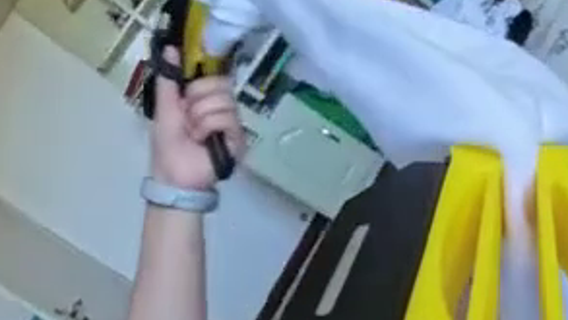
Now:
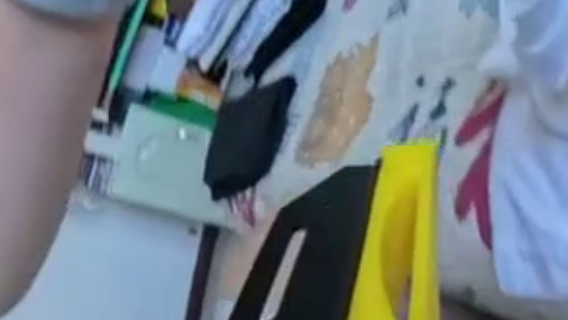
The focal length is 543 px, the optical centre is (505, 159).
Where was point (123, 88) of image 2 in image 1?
[282, 76]
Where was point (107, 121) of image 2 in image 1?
[260, 100]
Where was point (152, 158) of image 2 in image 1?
[293, 144]
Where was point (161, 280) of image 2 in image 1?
[261, 253]
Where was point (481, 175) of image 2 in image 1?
out of view
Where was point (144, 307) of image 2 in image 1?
[238, 272]
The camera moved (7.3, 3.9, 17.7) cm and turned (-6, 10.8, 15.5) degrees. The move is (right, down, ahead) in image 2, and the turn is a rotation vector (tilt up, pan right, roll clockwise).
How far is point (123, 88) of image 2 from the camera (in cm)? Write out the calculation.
Match in image 1: (282, 76)
Lens distortion: too large to triangulate
Estimated depth: about 234.9 cm
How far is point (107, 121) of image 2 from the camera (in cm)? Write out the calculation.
Match in image 1: (260, 100)
Lens distortion: too large to triangulate
Estimated depth: about 222.5 cm
